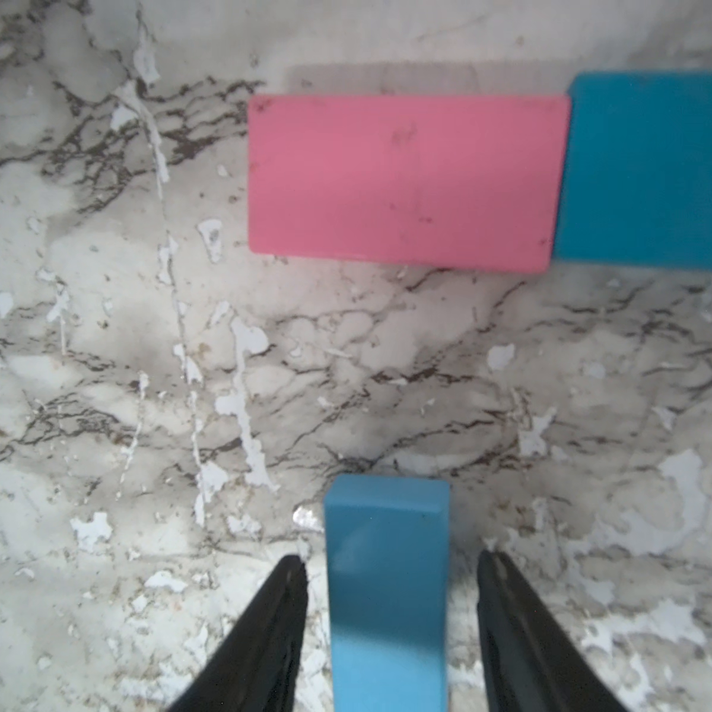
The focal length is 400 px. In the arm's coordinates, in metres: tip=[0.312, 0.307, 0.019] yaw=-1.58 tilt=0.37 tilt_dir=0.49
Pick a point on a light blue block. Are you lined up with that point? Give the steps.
Light blue block: at (387, 591)
Spot straight below the gripper: (385, 581)
Gap right in the image ~ 0.001 m
Gap up in the image ~ 0.001 m
Image right, in the arm's axes = (cos(yaw), sin(yaw)) = (cos(-1.58), sin(-1.58)) = (-0.009, -1.000)
Image up, in the arm's axes = (-sin(yaw), cos(yaw)) = (1.000, -0.009)
Move = gap right * image right + gap up * image up = 0.001 * (-0.009, -1.000) + 0.001 * (1.000, -0.009) = (0.001, -0.001) m
New position = tip + move = (0.312, 0.307) + (0.001, -0.001) = (0.313, 0.306) m
Distance to move = sqrt(0.001**2 + (-0.001)**2) = 0.001 m
Lined up (within 0.02 m)? 0.001 < 0.02, so yes
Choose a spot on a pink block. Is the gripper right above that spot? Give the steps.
Pink block: at (405, 182)
Spot straight below the gripper: (385, 581)
Gap right in the image ~ 0.004 m
Gap up in the image ~ 0.083 m
Image right, in the arm's axes = (cos(yaw), sin(yaw)) = (cos(-1.58), sin(-1.58)) = (-0.009, -1.000)
Image up, in the arm's axes = (-sin(yaw), cos(yaw)) = (1.000, -0.009)
Move = gap right * image right + gap up * image up = 0.004 * (-0.009, -1.000) + 0.083 * (1.000, -0.009) = (0.083, -0.005) m
New position = tip + move = (0.312, 0.307) + (0.083, -0.005) = (0.395, 0.302) m
Distance to move = sqrt(0.083**2 + (-0.005)**2) = 0.083 m
Lined up (within 0.02 m)? 0.083 >= 0.02, so no
